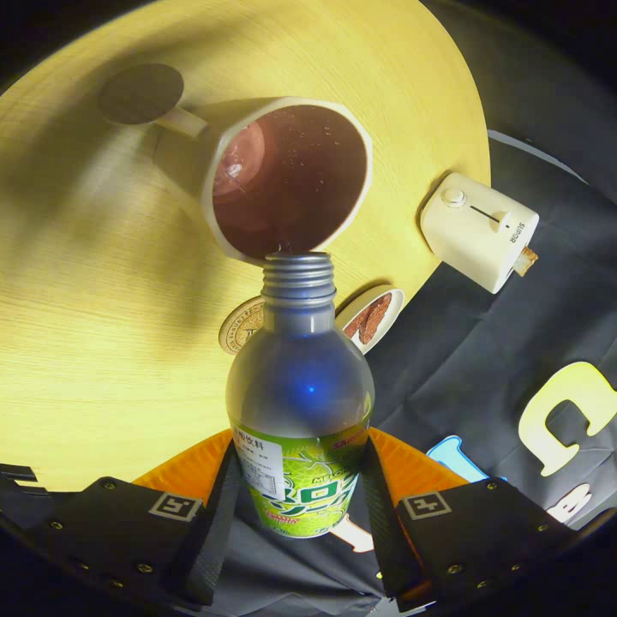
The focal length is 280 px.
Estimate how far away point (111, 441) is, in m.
0.343
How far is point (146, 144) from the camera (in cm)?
14.3
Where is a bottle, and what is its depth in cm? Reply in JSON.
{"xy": [300, 386], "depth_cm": 9.3}
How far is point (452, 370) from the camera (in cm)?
61.4
